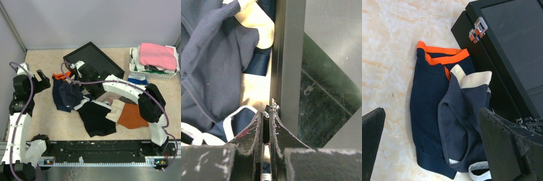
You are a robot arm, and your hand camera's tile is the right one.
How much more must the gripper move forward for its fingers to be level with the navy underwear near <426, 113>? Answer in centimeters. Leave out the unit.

10.4

